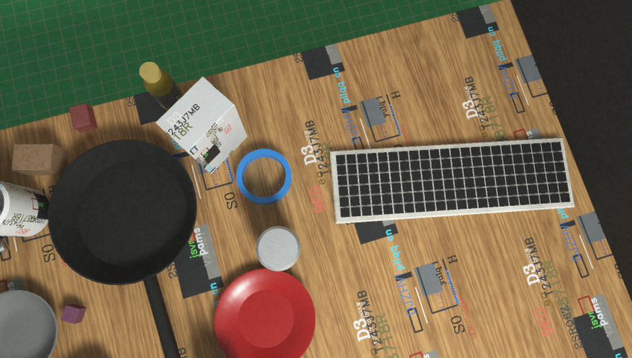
(1) Does the cube at pixel (73, 313) sit beyond the 55 centimetres mark from the camera?
Solution: yes
(2) Is it the case that the box at pixel (204, 124) is closer to the camera than the surface at (195, 74)?
Solution: yes
(3) The surface at (207, 97) or the surface at (440, 202): which one is nearer the camera?
Solution: the surface at (207, 97)
(4) Can you see whether the can at pixel (278, 248) or the surface at (483, 2) is farther from the camera?
Solution: the surface at (483, 2)
